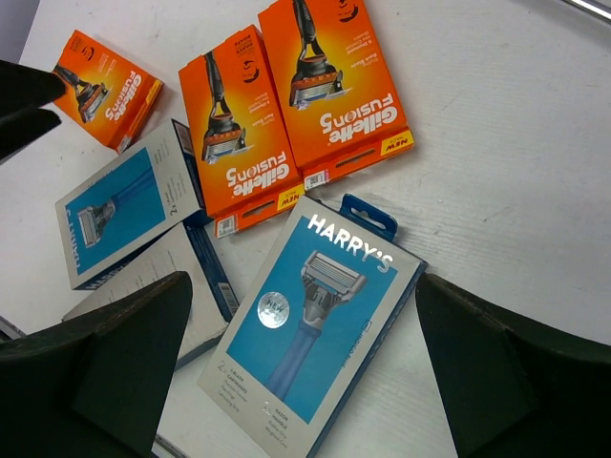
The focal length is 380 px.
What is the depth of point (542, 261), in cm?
26.4
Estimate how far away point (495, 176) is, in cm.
28.5
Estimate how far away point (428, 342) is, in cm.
13.4
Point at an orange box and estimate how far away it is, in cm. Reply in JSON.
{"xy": [109, 97], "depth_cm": 44.6}
